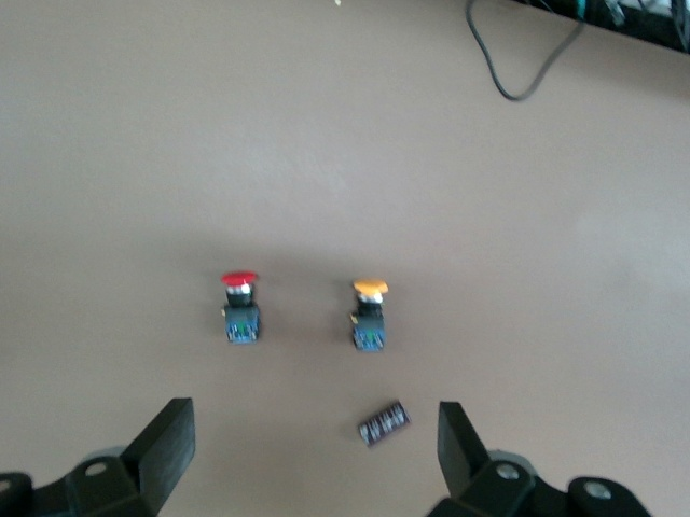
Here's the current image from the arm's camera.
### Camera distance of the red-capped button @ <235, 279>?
46.3 cm

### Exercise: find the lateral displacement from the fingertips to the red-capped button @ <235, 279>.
11.1 cm left

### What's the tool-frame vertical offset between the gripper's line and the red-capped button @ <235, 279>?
0.3 cm up

